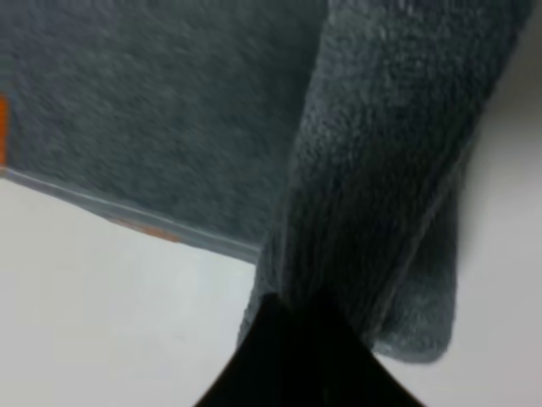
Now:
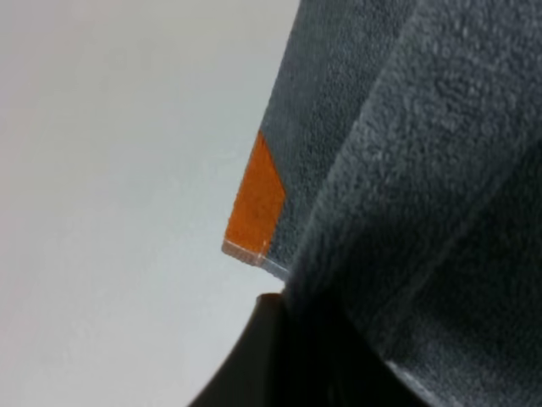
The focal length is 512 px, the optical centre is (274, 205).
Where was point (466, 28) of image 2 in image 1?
out of view
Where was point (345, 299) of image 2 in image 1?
on the gripper
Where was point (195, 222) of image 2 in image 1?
out of view
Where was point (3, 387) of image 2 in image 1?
out of view
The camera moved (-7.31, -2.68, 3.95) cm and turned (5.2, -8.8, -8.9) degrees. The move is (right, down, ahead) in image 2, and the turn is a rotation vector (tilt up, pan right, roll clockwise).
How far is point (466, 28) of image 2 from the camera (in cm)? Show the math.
Match in image 1: out of view, so can't triangulate
Depth: about 11.1 cm
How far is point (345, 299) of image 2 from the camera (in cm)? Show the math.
Match in image 1: it moves with the camera, so can't triangulate
Depth: about 12.0 cm
